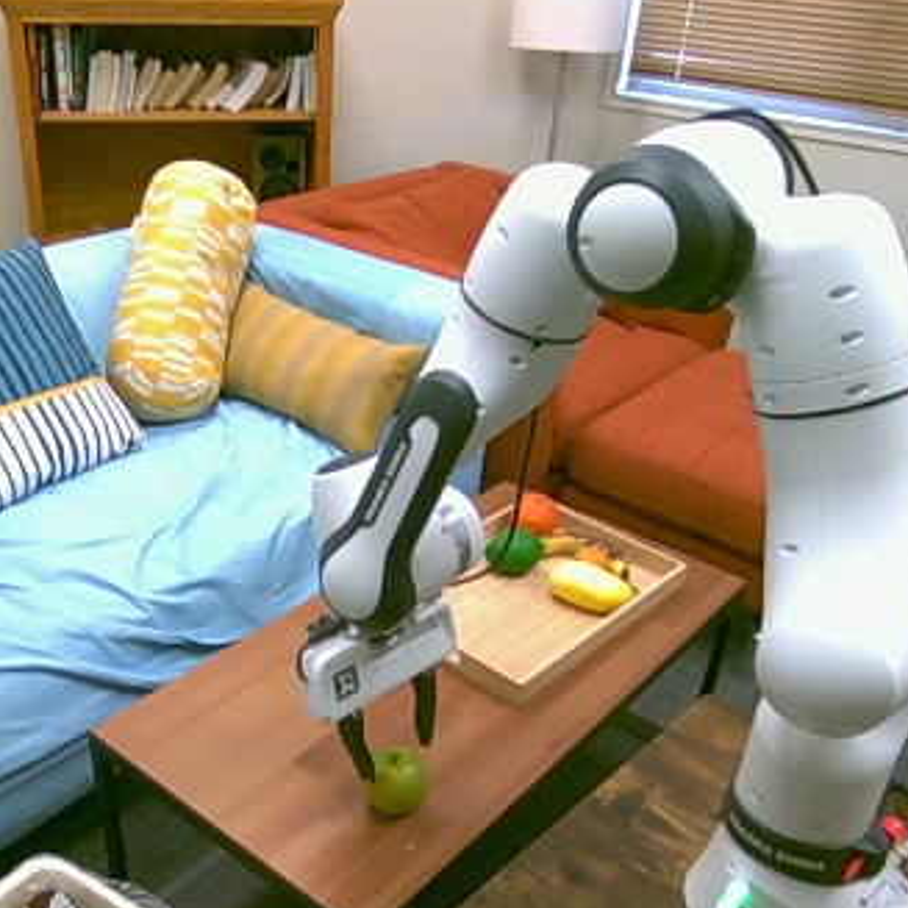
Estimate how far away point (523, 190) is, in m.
0.822
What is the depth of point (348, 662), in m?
1.132
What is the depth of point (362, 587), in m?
0.972
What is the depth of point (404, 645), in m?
1.174
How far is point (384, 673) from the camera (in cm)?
116.3
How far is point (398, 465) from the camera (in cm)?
92.0
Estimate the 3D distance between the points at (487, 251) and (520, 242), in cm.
3.5
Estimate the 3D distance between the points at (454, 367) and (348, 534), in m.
0.175
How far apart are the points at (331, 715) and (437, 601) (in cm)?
17.2
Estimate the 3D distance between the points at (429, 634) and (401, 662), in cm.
4.7
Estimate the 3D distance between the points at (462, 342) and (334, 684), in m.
0.388
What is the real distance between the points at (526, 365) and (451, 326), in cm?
7.1
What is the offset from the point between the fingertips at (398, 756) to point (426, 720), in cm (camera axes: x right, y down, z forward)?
3.1, -4.0, 0.1
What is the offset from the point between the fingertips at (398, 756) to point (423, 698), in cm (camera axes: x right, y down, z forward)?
2.7, -6.5, -0.8
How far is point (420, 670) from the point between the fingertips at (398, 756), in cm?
10.1
